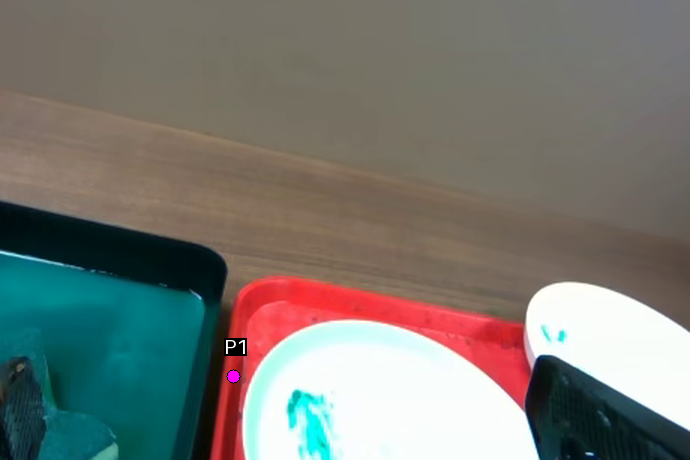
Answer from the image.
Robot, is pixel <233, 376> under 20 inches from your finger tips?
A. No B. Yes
B
